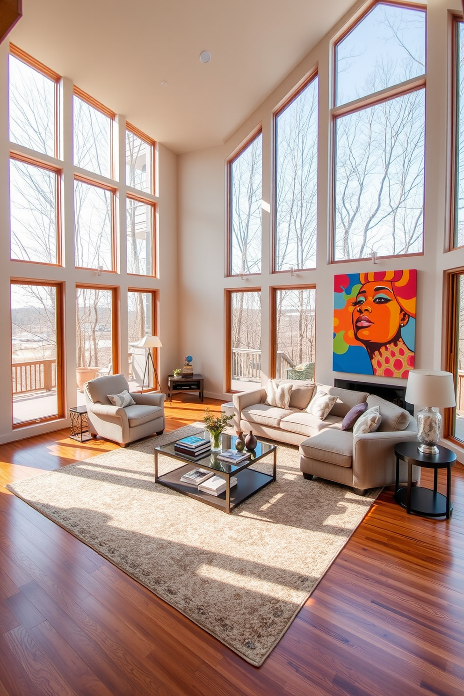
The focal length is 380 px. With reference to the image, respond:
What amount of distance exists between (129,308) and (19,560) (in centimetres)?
520

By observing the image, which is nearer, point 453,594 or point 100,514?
point 453,594

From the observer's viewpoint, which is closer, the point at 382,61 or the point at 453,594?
the point at 453,594

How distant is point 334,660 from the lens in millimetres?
2041

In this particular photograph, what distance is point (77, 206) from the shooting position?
6.41 m

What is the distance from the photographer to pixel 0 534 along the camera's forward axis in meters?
3.18

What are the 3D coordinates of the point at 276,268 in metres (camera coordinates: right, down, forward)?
(0.80, -1.42, 6.83)

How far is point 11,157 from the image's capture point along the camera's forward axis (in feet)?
18.0

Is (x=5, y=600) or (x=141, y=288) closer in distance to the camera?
(x=5, y=600)

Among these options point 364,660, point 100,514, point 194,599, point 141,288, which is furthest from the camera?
point 141,288

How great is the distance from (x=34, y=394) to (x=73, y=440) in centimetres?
103

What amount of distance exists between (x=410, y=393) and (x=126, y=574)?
2861 millimetres

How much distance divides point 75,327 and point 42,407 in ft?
4.46

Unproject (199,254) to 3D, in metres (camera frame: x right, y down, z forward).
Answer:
(-0.68, -1.95, 8.01)

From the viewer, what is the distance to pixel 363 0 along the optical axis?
5.49 m

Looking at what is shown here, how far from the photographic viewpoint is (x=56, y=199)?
6.09 m

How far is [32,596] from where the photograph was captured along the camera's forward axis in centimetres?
250

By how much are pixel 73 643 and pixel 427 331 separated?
199 inches

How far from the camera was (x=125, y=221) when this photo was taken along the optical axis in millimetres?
7145

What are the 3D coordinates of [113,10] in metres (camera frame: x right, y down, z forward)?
(-1.51, -4.30, 4.89)

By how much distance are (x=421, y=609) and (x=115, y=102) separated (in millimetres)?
7920

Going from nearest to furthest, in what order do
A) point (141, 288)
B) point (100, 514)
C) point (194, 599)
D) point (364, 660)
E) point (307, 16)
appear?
point (364, 660)
point (194, 599)
point (100, 514)
point (307, 16)
point (141, 288)

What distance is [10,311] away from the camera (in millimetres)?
5426
